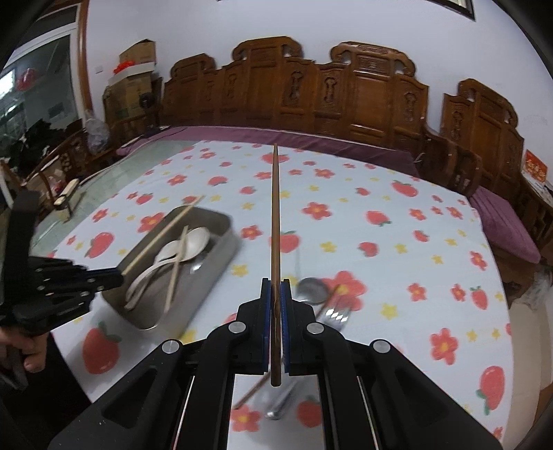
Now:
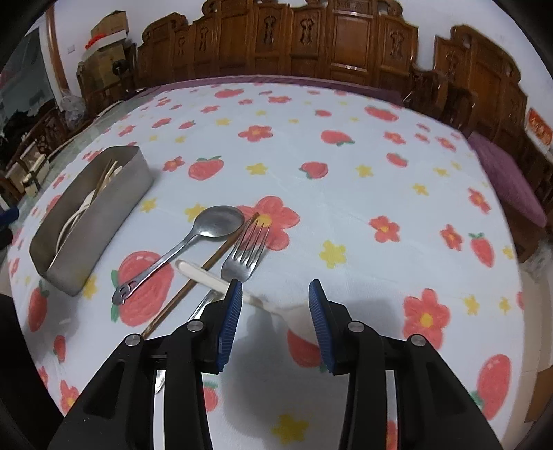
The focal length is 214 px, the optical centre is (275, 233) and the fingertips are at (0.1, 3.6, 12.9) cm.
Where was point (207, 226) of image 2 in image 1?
[306, 294]
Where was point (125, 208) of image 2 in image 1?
[216, 271]
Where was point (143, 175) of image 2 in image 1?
[232, 242]
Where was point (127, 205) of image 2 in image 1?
[220, 268]
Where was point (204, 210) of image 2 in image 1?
[300, 281]
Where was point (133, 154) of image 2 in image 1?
[228, 224]
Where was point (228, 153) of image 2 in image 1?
[300, 229]
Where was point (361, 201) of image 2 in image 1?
[401, 273]
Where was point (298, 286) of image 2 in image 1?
[372, 333]
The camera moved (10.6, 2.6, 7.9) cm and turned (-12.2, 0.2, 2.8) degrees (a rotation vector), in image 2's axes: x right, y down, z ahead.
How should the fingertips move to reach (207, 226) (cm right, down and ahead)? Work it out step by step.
In image 1: (306, 294)
Lens distortion: small
Corrected for the turn = (306, 294) rotated by (12.2, -0.2, -2.8) degrees = (306, 245)
Parallax in x = 306 − 207 = 99 px
Pixels from centre = 306 − 275 = 31 px
Depth = (focal length × move right − pixels from centre × move ahead) ÷ parallax = (214 × 10.6 − 31 × 7.9) ÷ 99 = (2268.4 − 244.9) ÷ 99 = 2023.5 ÷ 99 = 20.4 cm
Right of the camera ≈ -6.8 cm
Down from the camera ≈ -0.7 cm
From the fingertips = (right, down, depth) − fingertips = (-6.8, -0.7, 20.4) − (0.1, 3.6, 12.9) = (-6.9, -4.3, 7.5) cm
Between the fingers? no
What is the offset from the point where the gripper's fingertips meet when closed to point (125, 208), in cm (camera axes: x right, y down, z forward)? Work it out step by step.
In image 1: (216, 271)
Lens distortion: too large to triangulate
Depth ≈ 21.7 cm
Right of the camera ≈ -18.6 cm
Down from the camera ≈ -3.2 cm
From the fingertips = (right, down, depth) − fingertips = (-18.6, -3.2, 21.7) − (0.1, 3.6, 12.9) = (-18.7, -6.8, 8.8) cm
Between the fingers? no
